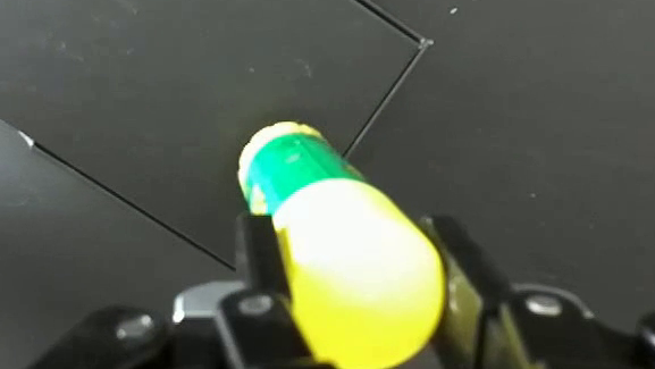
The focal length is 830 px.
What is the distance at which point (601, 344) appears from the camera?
126 millimetres

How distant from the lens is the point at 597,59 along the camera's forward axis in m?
0.35

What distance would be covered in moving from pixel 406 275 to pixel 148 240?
0.720 ft

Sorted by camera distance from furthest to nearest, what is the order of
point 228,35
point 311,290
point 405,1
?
point 405,1 > point 228,35 > point 311,290

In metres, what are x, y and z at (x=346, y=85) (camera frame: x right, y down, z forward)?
(0.005, -0.031, 0.268)

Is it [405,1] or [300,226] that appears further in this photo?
[405,1]

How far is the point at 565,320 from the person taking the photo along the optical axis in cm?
13.1

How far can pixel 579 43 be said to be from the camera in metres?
0.35

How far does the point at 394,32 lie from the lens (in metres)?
0.27

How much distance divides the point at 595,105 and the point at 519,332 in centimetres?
25.2

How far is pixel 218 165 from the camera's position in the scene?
271 mm

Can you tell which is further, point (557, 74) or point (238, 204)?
point (557, 74)

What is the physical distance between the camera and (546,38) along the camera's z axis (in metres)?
0.35

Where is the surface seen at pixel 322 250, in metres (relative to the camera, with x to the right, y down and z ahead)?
(-0.001, 0.012, 0.156)

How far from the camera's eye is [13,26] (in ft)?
0.82

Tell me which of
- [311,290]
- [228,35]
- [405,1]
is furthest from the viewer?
[405,1]

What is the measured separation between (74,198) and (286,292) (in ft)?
0.77

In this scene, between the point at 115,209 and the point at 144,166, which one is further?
the point at 115,209

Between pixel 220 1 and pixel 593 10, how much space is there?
0.543 feet

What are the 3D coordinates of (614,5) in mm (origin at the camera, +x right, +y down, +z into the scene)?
(111, -71, 349)

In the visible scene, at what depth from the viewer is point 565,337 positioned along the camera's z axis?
125mm

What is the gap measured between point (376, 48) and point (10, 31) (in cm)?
11.5

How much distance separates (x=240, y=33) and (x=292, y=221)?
113mm
